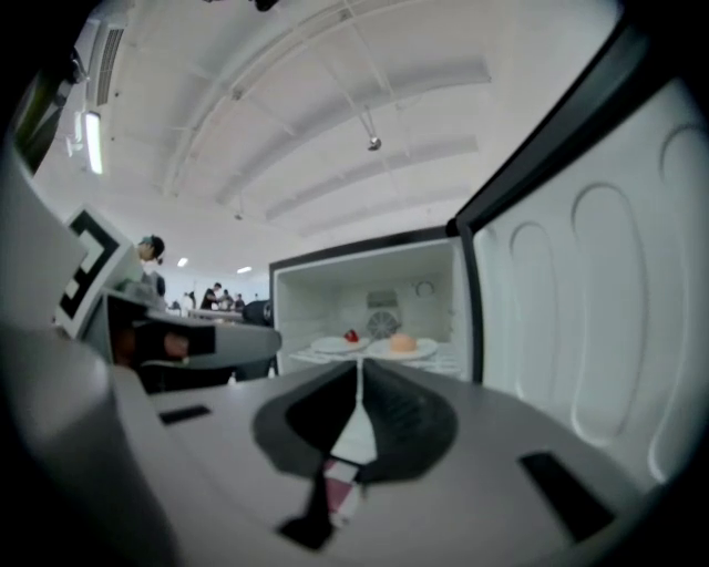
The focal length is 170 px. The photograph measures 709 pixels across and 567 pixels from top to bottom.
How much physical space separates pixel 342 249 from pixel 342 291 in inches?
9.75

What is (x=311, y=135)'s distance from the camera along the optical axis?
200.5 centimetres

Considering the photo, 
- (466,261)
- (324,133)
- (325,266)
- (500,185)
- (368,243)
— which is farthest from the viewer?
(324,133)

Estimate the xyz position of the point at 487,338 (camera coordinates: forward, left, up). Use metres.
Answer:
(0.127, -0.121, -0.054)

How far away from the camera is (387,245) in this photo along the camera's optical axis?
252mm

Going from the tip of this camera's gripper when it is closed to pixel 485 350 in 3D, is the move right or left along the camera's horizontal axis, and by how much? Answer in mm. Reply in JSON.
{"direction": "right", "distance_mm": 129}

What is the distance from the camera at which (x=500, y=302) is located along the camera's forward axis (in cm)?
11.9

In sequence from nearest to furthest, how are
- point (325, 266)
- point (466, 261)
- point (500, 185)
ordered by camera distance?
point (500, 185) < point (466, 261) < point (325, 266)

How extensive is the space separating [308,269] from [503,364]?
0.330 m

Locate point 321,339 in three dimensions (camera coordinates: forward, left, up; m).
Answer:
(0.459, 0.104, -0.172)

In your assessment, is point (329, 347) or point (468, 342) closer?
point (468, 342)

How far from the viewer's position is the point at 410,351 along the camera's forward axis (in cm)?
31.1

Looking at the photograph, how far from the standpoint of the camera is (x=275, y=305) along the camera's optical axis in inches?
13.70

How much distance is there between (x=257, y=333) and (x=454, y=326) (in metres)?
0.311

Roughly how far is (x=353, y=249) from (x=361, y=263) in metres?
0.033

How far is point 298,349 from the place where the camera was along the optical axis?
0.383 metres

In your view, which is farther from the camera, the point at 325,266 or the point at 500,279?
the point at 325,266

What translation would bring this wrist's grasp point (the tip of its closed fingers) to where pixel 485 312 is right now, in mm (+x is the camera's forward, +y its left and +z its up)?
(25, -126, 23)

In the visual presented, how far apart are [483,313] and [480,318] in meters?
0.010

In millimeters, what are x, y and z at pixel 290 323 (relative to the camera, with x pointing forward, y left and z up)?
(373, 160, -104)

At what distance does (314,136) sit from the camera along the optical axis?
201.5 cm

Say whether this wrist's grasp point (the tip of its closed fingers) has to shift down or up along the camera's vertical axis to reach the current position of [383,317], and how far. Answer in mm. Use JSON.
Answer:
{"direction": "down", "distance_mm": 48}

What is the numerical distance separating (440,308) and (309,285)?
34.8 centimetres

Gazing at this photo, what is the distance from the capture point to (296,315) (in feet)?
1.287

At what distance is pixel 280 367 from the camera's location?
33.0 centimetres

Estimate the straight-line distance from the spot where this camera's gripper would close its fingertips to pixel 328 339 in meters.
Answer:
0.382

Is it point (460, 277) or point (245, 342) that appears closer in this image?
point (245, 342)
